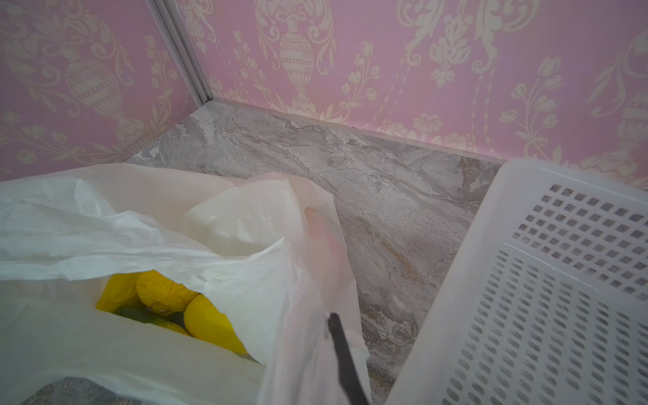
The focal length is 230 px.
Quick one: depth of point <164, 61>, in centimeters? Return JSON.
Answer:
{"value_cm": 55.6}
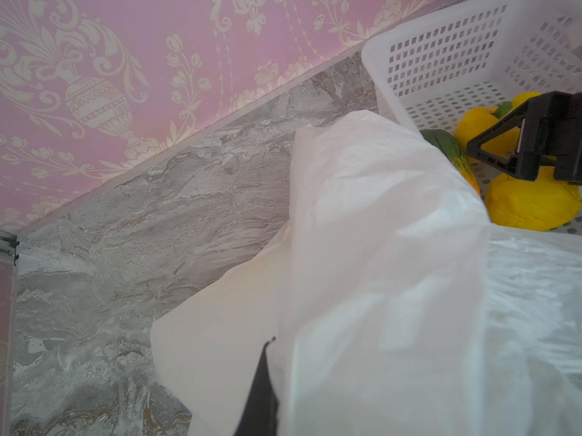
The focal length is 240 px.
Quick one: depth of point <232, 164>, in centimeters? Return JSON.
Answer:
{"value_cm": 42.9}
